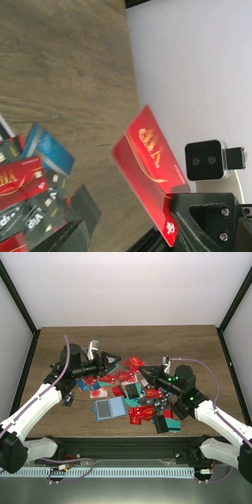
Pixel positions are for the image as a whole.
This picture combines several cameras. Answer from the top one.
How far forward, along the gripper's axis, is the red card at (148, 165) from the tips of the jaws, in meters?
~0.073 meters
